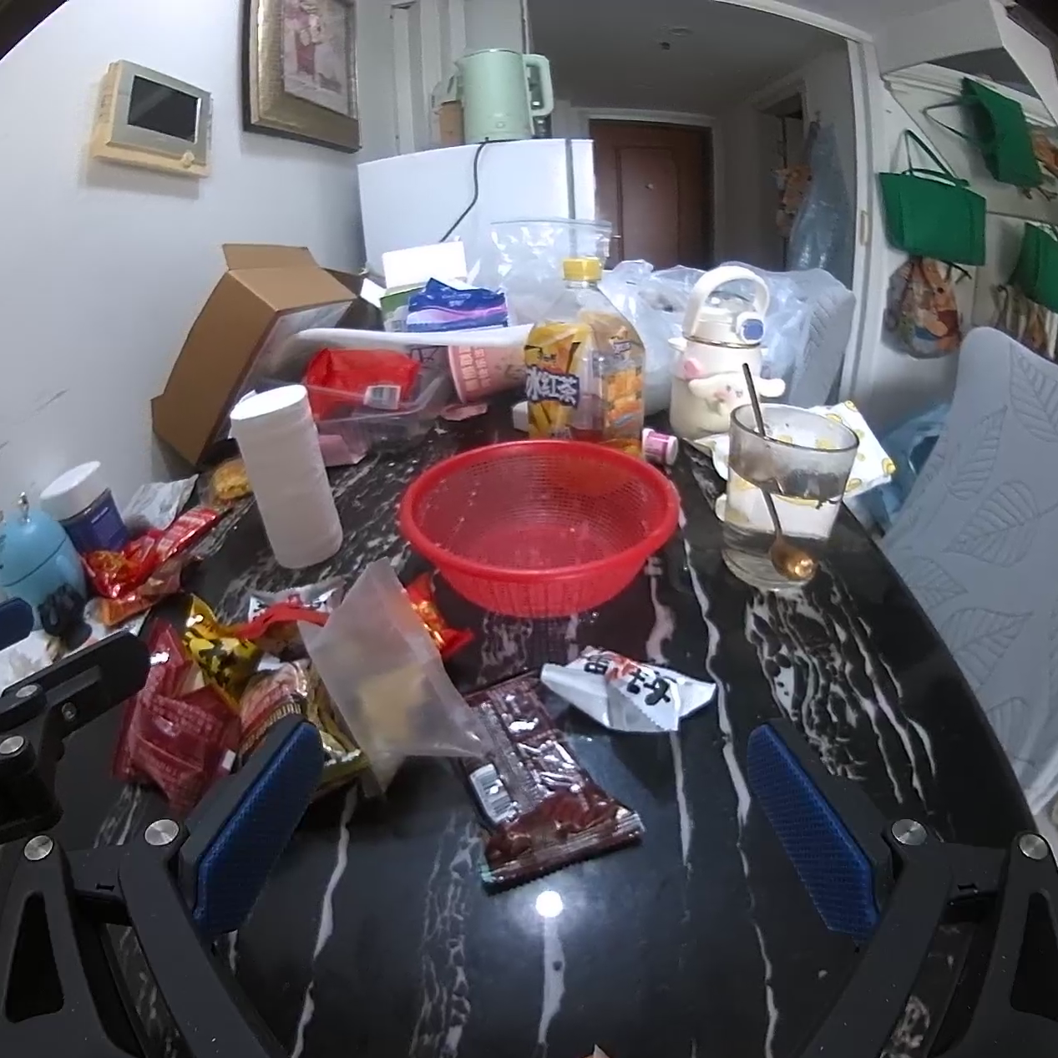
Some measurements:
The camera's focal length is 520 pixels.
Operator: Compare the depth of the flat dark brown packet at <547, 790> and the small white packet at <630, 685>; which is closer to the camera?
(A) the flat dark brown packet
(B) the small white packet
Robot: A
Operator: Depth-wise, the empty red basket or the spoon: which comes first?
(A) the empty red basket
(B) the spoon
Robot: B
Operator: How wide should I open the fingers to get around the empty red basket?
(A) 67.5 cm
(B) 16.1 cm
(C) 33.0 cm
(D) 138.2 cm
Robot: B
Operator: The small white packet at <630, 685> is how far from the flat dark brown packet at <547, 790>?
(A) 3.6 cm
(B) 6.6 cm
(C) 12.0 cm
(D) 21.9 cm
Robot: B
